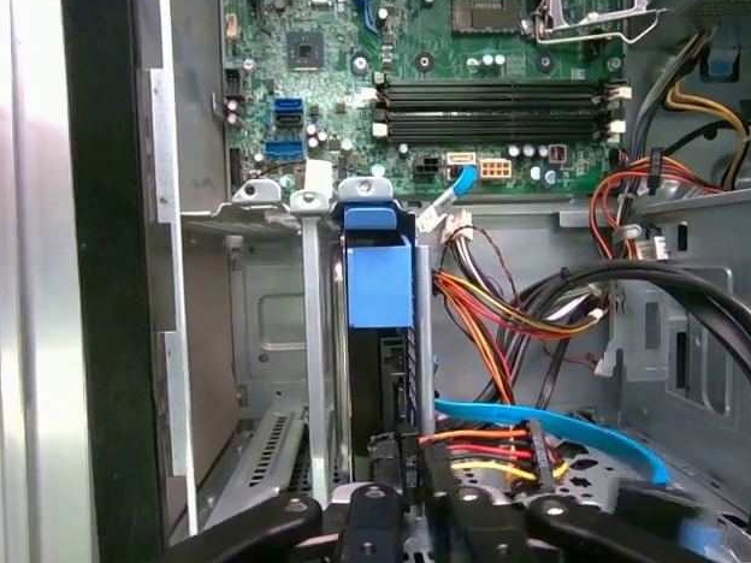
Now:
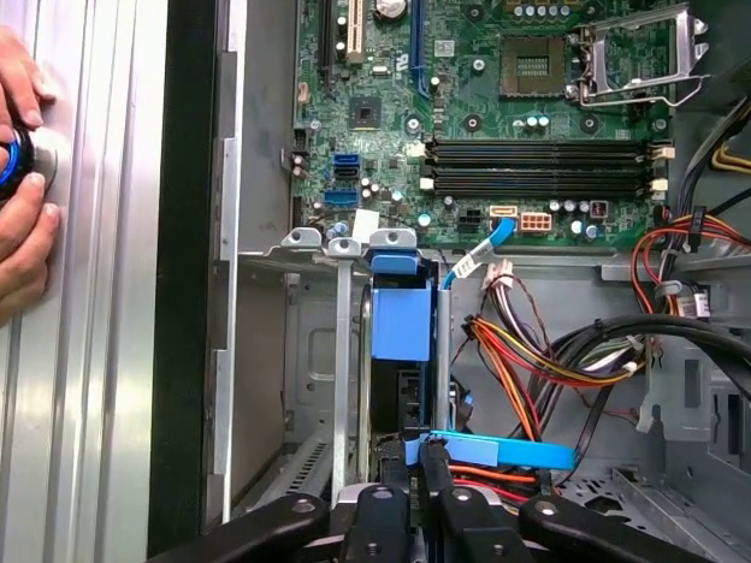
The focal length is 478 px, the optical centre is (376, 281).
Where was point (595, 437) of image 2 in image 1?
[556, 384]
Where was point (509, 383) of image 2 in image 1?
[480, 338]
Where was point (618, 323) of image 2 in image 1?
[583, 270]
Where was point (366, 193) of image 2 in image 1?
[313, 142]
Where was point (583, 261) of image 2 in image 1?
[540, 209]
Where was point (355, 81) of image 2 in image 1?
[292, 12]
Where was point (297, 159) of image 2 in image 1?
[231, 105]
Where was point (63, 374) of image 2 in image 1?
out of view
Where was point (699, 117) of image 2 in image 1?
[648, 56]
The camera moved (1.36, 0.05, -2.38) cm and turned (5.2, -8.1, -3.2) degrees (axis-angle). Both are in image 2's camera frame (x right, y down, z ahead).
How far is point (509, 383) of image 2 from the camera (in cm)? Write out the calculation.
Same point in image 1: (480, 338)
Lens distortion: small
Corrected for the turn = (480, 338) rotated by (-5.2, 8.1, 3.2) degrees = (551, 394)
Disparity in x = 551 - 509 = 42 px
Pixels from centre = 551 - 376 = 175 px
Depth = (focal length × move right - pixels from centre × move ahead) / disparity = (478 × 1.36 - 175 × (-2.38)) / 42 = (650.08 - (-416.5)) / 42 = 1066.58 / 42 = 25.4 cm
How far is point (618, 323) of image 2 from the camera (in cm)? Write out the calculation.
Same point in image 1: (583, 270)
Lens distortion: small
Corrected for the turn = (583, 270) rotated by (-5.2, 8.1, 3.2) degrees = (669, 329)
Disparity in x = 669 - 618 = 51 px
Pixels from centre = 669 - 376 = 293 px
Depth = (focal length × move right - pixels from centre × move ahead) / disparity = (478 × 1.36 - 293 × (-2.38)) / 51 = (650.08 - (-697.34)) / 51 = 1347.42 / 51 = 26.4 cm
